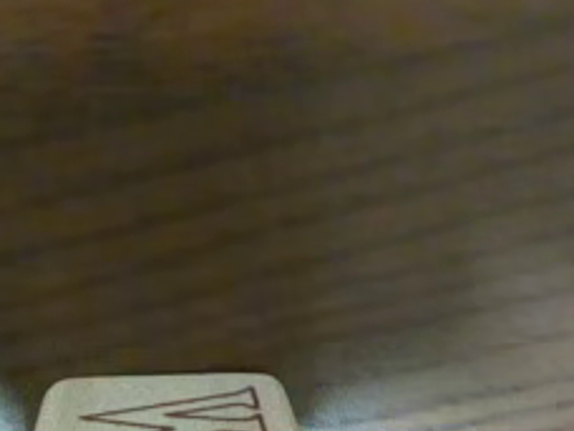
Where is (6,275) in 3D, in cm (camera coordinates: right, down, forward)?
(-3.4, 0.7, 9.5)

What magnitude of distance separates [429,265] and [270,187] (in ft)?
0.07

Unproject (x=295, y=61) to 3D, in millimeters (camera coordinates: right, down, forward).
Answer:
(1, -17, 95)

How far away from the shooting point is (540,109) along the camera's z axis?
0.10 meters

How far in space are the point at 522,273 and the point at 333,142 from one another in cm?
3.0

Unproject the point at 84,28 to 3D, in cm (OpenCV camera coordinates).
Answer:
(-2.3, -2.1, 8.9)

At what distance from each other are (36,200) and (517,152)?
58 millimetres

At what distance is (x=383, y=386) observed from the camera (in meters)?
0.11

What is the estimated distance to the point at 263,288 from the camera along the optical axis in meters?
0.10

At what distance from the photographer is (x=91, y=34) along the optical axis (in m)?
0.09

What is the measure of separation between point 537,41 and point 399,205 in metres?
0.02

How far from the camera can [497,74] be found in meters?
0.10

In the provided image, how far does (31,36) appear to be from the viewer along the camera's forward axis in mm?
88

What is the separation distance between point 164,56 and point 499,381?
0.06 m

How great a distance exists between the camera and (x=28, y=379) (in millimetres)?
99

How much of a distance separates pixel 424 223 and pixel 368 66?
2.1 cm

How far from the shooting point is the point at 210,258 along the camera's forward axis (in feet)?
0.33

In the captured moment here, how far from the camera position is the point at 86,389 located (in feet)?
0.32
